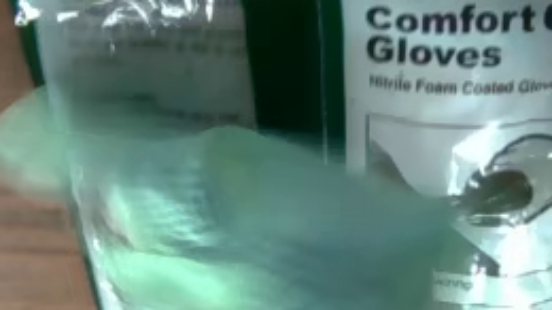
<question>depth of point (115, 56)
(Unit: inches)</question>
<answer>Approx. 6.1 in.</answer>
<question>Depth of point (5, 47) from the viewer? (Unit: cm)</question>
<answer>Approx. 16.9 cm.</answer>
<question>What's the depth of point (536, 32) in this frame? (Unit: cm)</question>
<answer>Approx. 13.6 cm.</answer>
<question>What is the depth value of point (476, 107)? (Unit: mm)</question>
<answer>Approx. 144 mm.</answer>
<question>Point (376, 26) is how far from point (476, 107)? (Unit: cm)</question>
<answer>Approx. 2.7 cm.</answer>
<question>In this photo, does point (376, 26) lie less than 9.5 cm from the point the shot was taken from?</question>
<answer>No.</answer>
